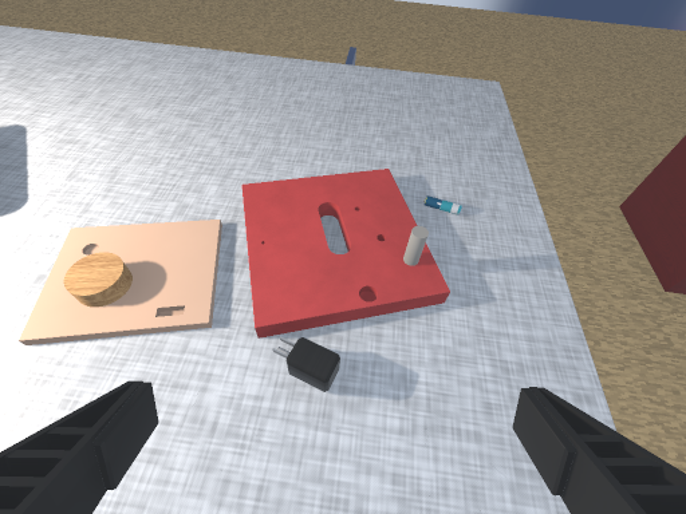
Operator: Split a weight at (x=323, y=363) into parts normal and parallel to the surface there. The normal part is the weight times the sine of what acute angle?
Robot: 89 deg
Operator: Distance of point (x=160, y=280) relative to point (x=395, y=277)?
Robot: 25.6 centimetres
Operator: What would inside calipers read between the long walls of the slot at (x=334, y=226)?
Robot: 2.7 centimetres
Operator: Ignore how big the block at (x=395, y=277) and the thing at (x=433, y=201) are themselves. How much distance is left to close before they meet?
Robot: 3.4 centimetres
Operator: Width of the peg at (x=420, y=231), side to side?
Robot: 1.7 centimetres
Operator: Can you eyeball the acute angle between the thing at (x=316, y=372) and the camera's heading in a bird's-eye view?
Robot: 68 deg
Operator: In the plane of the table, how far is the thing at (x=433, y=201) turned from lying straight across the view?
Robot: 20 deg
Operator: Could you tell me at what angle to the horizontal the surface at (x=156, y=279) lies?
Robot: 0 deg
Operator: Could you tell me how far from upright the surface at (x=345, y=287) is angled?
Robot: 90 deg
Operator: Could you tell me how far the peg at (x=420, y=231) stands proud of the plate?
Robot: 4.7 centimetres
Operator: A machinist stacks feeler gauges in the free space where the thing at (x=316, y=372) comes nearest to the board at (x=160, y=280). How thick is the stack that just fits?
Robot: 7.6 centimetres
